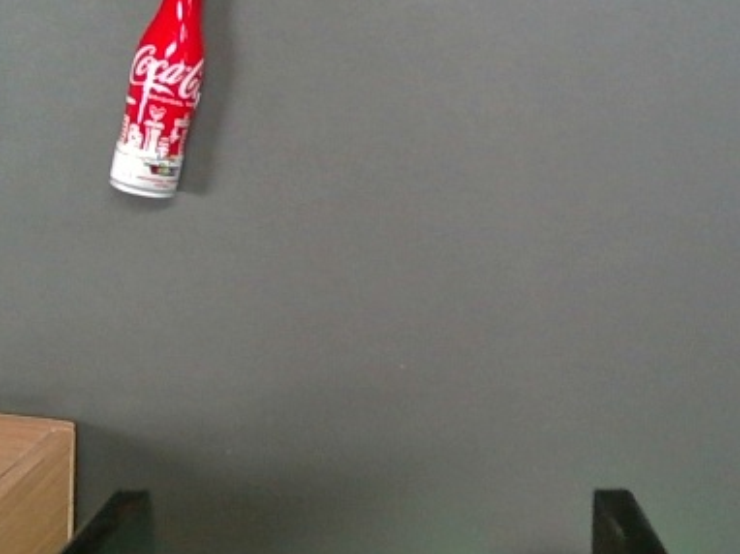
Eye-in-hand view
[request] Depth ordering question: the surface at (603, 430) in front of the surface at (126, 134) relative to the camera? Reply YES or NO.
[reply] NO
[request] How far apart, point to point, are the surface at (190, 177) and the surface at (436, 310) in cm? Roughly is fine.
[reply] 25 centimetres
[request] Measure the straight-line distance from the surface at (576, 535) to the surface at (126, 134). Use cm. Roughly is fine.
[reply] 57 centimetres
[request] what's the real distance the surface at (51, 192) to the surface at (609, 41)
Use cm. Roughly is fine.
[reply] 50 centimetres
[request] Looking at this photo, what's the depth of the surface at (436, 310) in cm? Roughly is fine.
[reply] 69 centimetres
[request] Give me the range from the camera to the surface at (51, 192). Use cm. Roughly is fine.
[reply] 67 centimetres
